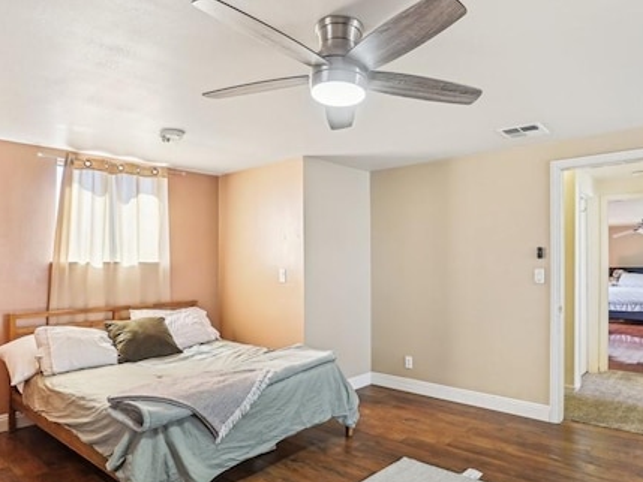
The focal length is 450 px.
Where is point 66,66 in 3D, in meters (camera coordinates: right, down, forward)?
(-1.31, -0.90, 2.53)

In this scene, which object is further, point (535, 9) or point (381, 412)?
point (381, 412)

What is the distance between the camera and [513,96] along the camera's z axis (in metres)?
2.80

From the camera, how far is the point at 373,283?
16.8 ft

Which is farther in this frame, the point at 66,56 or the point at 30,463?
the point at 30,463

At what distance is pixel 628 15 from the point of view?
1.87 m

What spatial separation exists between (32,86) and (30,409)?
2296 mm

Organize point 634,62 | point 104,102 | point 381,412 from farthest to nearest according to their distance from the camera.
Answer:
point 381,412, point 104,102, point 634,62

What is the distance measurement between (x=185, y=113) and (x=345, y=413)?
2488 millimetres

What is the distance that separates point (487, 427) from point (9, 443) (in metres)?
3.78

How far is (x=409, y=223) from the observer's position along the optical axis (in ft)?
15.9

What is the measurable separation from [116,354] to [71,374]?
431 mm

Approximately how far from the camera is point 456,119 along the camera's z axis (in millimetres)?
3278

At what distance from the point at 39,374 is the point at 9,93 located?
1.97 meters

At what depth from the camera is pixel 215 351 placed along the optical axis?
414 centimetres

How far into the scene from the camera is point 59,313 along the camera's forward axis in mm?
4158

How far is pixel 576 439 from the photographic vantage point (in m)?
3.28

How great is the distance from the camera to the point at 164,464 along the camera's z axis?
2405 millimetres

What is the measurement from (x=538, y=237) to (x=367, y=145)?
172 cm

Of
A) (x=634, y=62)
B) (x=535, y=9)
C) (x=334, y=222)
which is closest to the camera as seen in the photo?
(x=535, y=9)

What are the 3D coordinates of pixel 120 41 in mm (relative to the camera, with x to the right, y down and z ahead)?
(-909, -908, 2217)

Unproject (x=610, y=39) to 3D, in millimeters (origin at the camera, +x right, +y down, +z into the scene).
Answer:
(1355, -937, 2069)

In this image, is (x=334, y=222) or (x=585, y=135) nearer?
(x=585, y=135)
